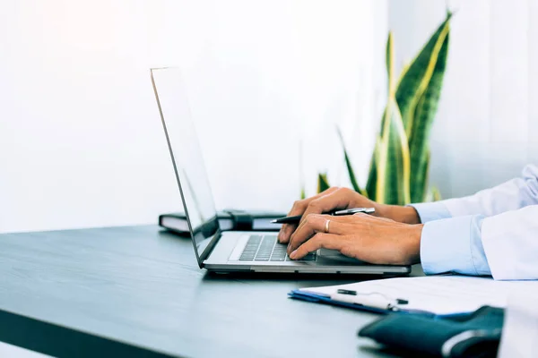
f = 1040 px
Depth to the laptop, please.
a. 44 cm
b. 76 cm
c. 131 cm
Answer: c
What distance separates the clipboard from the camera?
a. 98 cm
b. 16 cm
c. 53 cm
d. 29 cm
Answer: a
Could you figure out which of the laptop keyboard and the black notebook is farther away?
a. the laptop keyboard
b. the black notebook
Answer: b
